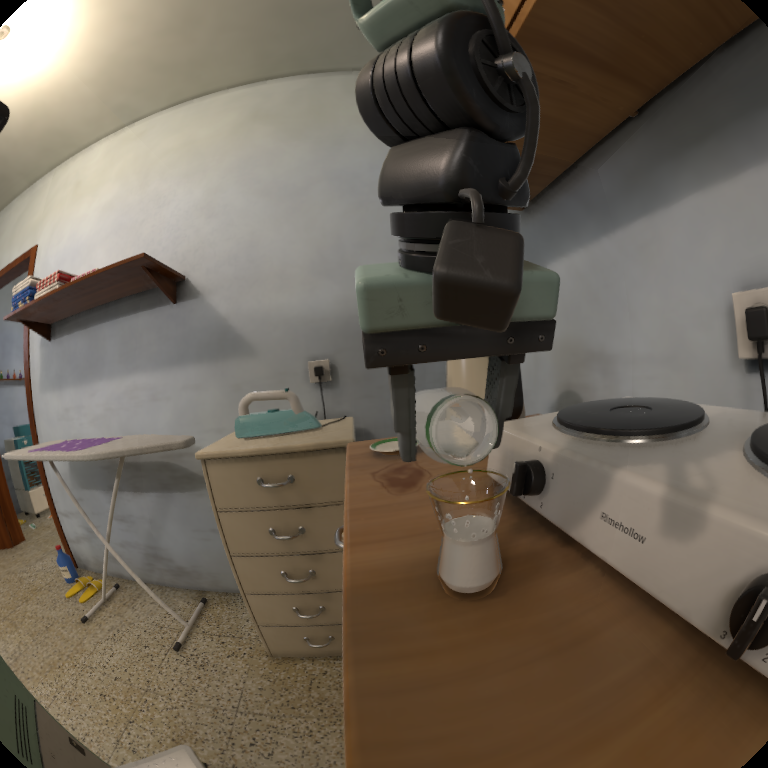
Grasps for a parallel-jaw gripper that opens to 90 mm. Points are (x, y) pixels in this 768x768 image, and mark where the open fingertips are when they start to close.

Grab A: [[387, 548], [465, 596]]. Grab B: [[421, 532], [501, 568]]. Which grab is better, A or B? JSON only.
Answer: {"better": "B", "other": "misses"}

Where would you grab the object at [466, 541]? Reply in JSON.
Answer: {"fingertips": [[414, 540], [523, 555]]}

